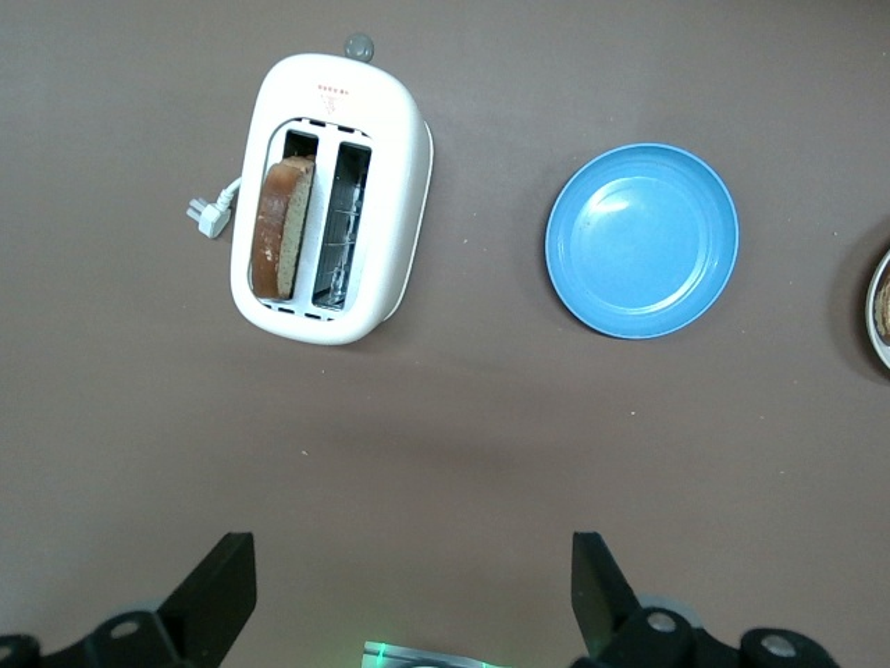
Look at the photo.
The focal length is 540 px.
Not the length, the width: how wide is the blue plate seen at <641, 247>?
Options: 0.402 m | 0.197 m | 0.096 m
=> 0.197 m
